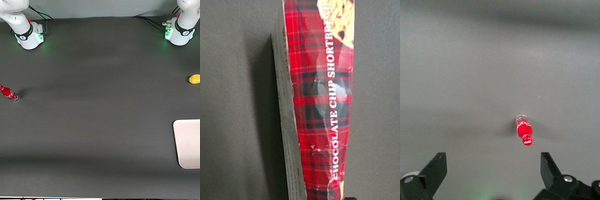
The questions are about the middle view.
The estimated depth of the box at (327, 129) from the camera is 5 inches.
Looking through the camera, the spot at pixel (251, 26) is about 8 inches away.
The depth of the spot at pixel (231, 186) is 8 inches.
The spot at pixel (241, 31) has a depth from the camera of 8 inches.
The spot at pixel (265, 161) appears at a camera distance of 8 inches.
